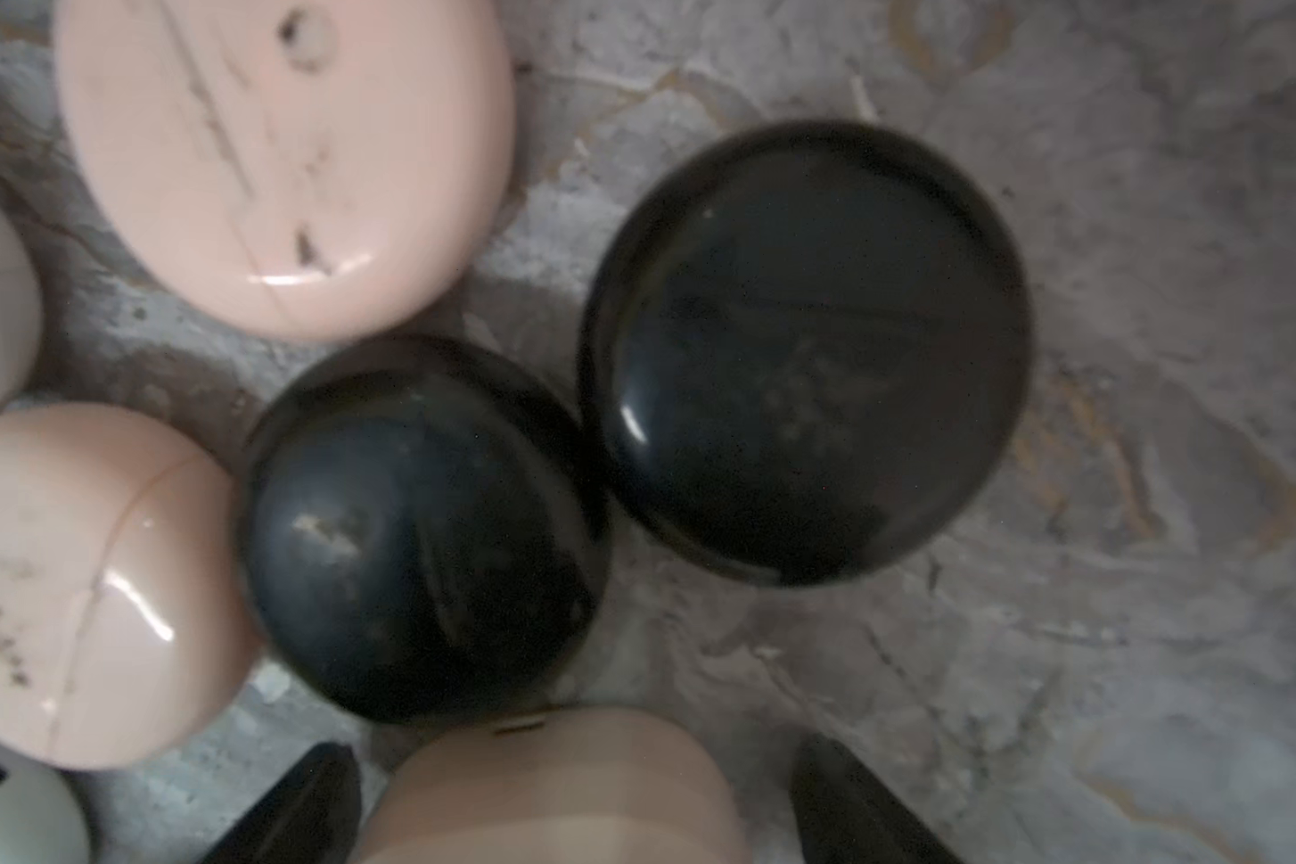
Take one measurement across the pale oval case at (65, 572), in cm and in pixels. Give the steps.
Physical span: about 4.7 cm
Opposite edges: (37, 408), (99, 768)
Span in pixels = sqrt((99 - 37)^2 + (768 - 408)^2) = 365 px
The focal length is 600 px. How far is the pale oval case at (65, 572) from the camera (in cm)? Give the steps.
Distance = focal length * physical span / span in pixels = 600 * 4.7 / 365 = 7.7 cm
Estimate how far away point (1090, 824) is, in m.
0.094
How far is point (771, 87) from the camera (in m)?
0.074
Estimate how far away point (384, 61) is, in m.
0.061
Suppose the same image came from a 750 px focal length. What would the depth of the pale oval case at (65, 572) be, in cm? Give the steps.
Distance = focal length * physical span / span in pixels = 750 * 4.7 / 365 = 9.7 cm
